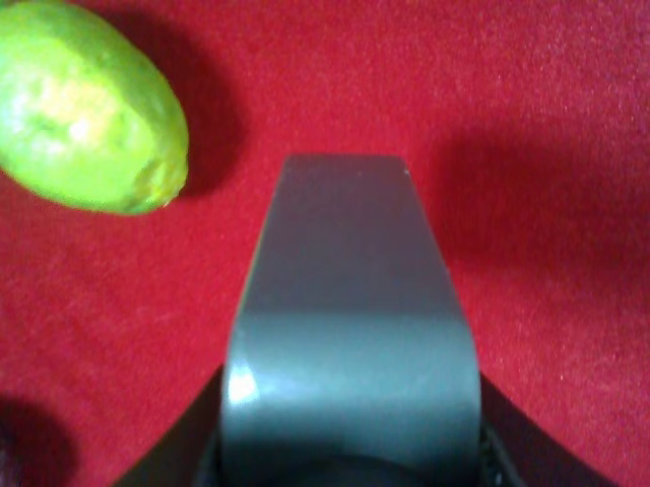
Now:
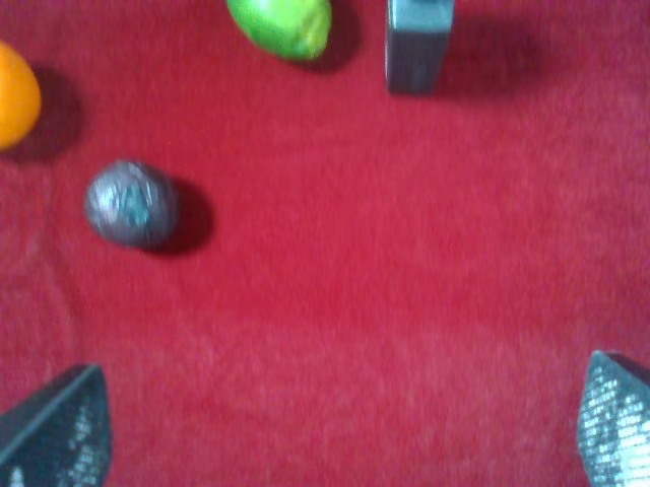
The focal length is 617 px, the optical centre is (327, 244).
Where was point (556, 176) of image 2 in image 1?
[563, 305]
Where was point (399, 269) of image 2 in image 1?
hidden
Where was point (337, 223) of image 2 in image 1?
hidden
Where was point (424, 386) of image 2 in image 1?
out of view
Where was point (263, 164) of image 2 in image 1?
[129, 351]
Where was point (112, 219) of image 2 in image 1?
out of view
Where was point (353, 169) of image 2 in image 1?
hidden
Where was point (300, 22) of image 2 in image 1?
[129, 184]
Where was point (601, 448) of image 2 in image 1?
moved
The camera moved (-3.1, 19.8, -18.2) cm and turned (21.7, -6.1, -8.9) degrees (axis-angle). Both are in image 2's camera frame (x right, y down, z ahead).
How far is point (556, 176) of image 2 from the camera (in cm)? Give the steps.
Same point in image 1: (563, 305)
Lens distortion: small
Without the rotation = (563, 305) rotated by (-21.7, 6.1, 8.9) degrees = (646, 624)
Disparity in y = 624 - 176 = 448 px
Pixels from centre = 624 - 244 = 380 px
Depth = (focal length * move down - pixels from centre * move ahead) / disparity = (617 * 19.8 - 380 * (-18.2)) / 448 = (12216.6 - (-6916)) / 448 = 19132.6 / 448 = 42.7 cm
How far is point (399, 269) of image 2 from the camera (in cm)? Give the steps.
Same point in image 1: hidden, so can't triangulate
Depth by eye ≈ 42.6 cm
